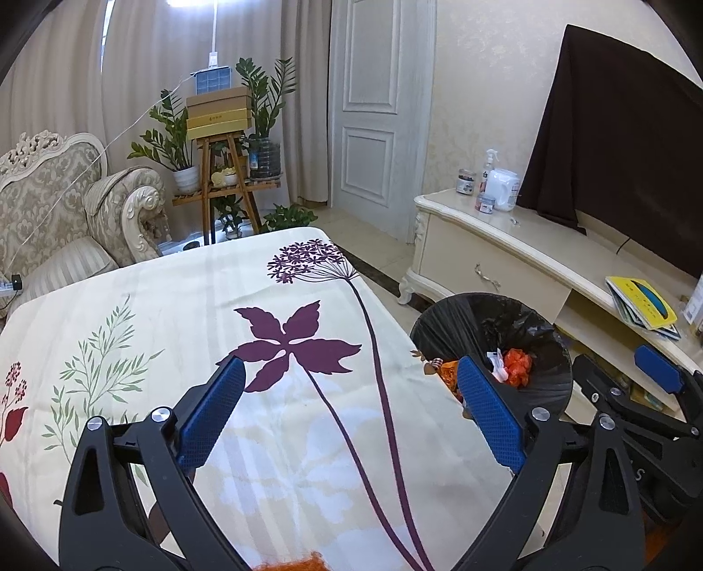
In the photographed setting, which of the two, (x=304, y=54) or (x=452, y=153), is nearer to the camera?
(x=452, y=153)

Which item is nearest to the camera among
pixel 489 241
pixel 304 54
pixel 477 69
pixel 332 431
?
pixel 332 431

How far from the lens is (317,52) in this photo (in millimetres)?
1501

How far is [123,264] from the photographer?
0.81 m

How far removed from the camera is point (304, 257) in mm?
389

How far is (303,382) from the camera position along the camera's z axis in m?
0.22

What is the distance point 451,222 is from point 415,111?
90.4 cm

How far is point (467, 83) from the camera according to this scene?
1037 mm

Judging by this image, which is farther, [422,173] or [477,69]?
[422,173]

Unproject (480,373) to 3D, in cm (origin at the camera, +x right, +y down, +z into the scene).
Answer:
(4.9, 3.5, 9.2)

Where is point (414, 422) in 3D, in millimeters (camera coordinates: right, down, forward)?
(49, 109, 189)

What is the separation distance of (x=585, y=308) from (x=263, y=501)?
1.12 metres

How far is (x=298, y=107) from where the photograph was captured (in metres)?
1.73

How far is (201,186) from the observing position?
3.684ft

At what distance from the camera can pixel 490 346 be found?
45.2 cm

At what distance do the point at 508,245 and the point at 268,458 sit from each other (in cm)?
83.3

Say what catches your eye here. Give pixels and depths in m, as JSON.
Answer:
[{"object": "bin", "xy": [466, 316], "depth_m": 0.435}]

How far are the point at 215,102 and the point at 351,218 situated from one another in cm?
139.4
